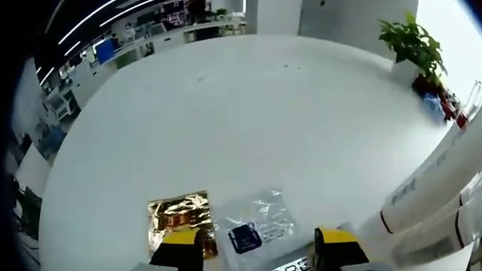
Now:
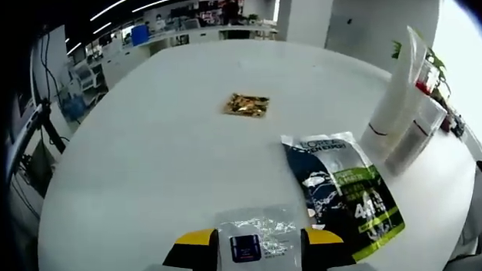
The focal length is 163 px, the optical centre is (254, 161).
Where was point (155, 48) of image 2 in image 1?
[122, 62]
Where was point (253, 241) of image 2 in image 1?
moved
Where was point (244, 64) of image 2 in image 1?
[188, 85]
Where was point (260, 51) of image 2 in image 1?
[218, 55]
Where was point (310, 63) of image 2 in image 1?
[283, 62]
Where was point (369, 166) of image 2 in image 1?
out of view
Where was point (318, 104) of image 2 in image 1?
[295, 157]
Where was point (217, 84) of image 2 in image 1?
[143, 141]
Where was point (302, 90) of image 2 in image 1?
[268, 129]
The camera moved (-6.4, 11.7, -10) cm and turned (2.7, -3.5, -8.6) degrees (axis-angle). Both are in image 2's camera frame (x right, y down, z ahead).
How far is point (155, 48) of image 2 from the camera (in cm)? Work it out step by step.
Match in image 1: (122, 62)
Lens distortion: too large to triangulate
Estimated depth ≈ 190.6 cm
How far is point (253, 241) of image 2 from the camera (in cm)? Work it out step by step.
Match in image 1: it moved, so can't triangulate
Estimated depth ≈ 12.1 cm
